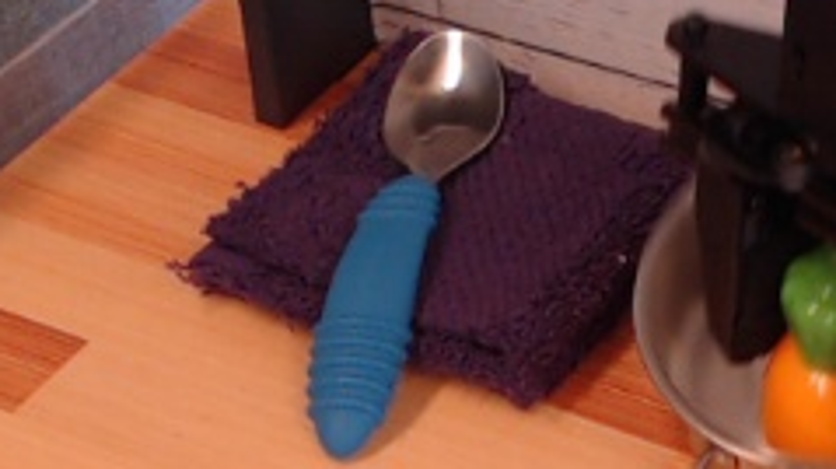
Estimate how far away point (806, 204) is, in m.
0.434
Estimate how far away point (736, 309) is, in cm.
45.3
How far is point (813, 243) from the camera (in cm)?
46.2
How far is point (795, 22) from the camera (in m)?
0.402
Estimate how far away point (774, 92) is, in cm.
42.3
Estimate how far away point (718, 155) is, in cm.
43.4
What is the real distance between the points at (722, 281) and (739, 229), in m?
0.016
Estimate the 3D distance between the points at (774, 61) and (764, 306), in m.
0.055
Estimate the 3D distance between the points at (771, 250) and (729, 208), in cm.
1.8
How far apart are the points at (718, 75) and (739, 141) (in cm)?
1.4
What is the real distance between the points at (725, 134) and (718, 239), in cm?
2.2
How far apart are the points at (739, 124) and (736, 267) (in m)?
0.030
